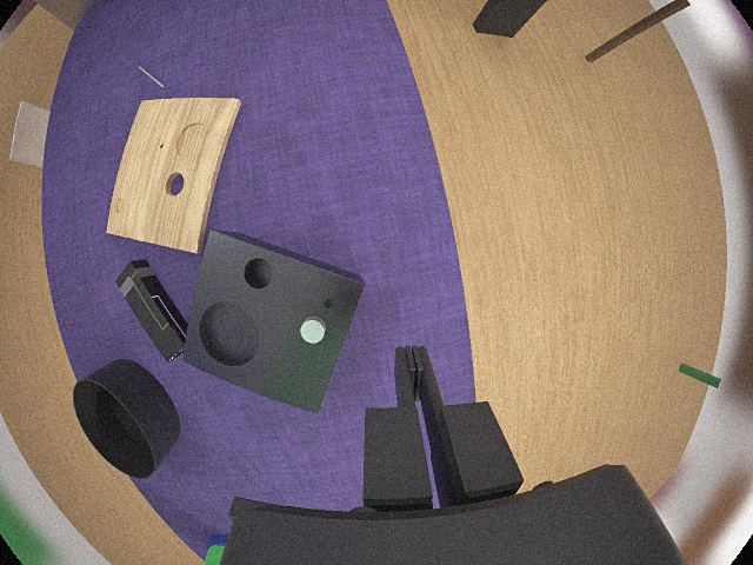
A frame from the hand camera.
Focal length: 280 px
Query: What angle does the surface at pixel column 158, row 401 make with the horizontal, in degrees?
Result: 89 degrees.
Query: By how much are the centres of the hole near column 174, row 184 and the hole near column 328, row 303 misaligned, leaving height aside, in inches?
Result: 7 in.
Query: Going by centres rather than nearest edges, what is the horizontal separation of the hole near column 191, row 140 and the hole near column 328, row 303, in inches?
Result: 8 in.
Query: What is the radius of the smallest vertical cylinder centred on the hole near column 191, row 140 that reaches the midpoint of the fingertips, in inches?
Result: 9 in.
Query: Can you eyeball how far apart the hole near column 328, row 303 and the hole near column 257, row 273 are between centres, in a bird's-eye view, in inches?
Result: 2 in.
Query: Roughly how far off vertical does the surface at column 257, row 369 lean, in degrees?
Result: 90 degrees.
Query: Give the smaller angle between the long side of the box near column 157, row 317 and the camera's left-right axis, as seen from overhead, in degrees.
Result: 53 degrees.
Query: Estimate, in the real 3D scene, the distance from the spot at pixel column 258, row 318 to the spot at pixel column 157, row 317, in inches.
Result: 5 in.
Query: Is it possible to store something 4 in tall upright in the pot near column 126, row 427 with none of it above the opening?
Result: No.
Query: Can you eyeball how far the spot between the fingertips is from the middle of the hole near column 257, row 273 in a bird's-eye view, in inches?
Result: 4 in.
